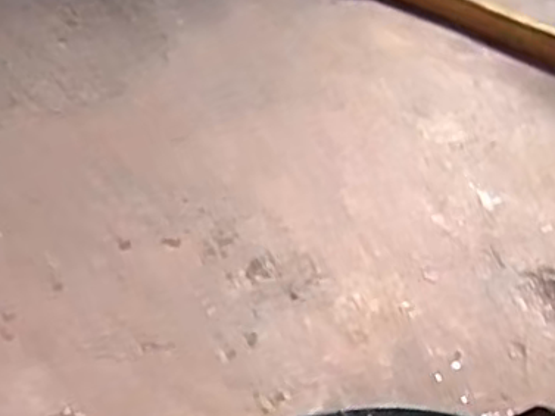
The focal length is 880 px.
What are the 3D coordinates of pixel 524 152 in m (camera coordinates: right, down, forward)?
(0.343, -0.076, 1.179)

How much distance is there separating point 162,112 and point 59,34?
0.953 feet

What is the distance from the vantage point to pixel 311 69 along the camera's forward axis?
135.0 centimetres

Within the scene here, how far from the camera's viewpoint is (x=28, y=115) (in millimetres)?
1293

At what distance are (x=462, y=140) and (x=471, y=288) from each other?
0.898ft

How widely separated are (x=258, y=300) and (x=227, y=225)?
129 mm

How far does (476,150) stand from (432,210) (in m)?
0.137

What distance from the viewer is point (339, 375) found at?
0.926 meters

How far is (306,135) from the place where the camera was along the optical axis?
1210mm

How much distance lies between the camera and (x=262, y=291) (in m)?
1.010

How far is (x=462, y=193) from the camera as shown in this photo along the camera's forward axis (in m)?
1.131

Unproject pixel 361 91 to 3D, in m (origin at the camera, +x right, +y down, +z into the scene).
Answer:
(0.127, -0.168, 1.283)

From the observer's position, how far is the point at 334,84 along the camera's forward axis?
1309 millimetres

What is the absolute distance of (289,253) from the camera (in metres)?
1.053

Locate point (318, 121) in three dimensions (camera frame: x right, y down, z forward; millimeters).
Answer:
(62, -120, 1236)

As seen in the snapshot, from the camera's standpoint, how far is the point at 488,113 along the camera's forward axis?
4.051ft
